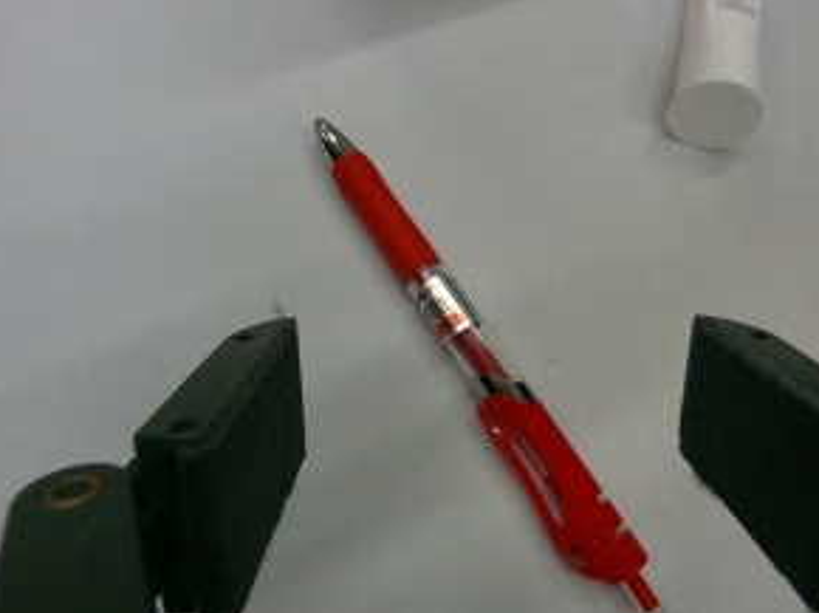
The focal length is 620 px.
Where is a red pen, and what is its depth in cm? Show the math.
Position in the image: (484, 360)
Opposite edges: (317, 137), (638, 605)
Span in pixels = sqrt((638 - 317)^2 + (605 - 137)^2) = 568 px
Physical span ≈ 14.6 cm
Distance from the camera = focal length * physical span / span in pixels = 620 * 14.6 / 568 = 15.9 cm
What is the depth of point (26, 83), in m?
0.170
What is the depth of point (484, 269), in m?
0.168
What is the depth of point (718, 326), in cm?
9.4
